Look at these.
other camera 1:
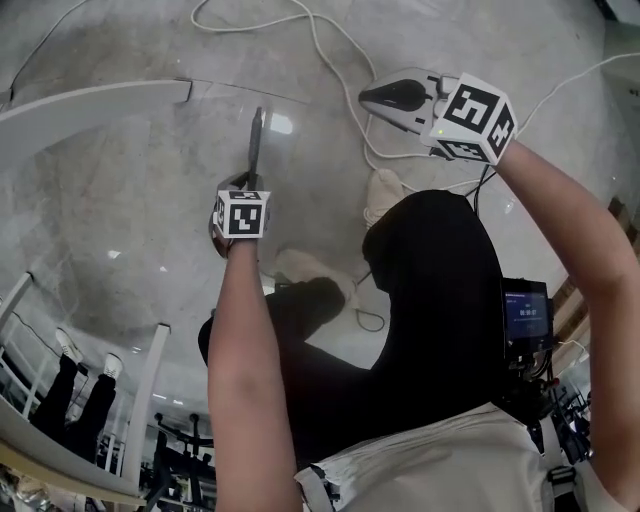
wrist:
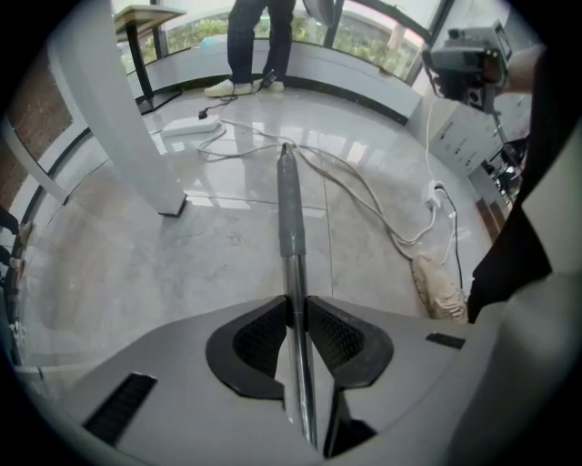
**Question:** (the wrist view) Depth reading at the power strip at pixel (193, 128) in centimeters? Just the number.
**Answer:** 32.9

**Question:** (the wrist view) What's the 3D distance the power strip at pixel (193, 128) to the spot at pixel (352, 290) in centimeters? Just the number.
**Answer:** 62.7

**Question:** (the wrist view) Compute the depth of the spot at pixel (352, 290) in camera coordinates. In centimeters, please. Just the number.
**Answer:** 20.8

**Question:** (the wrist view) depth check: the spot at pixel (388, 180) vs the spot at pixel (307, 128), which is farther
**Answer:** spot at pixel (307, 128)

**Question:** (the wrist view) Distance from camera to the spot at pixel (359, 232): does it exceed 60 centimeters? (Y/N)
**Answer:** N

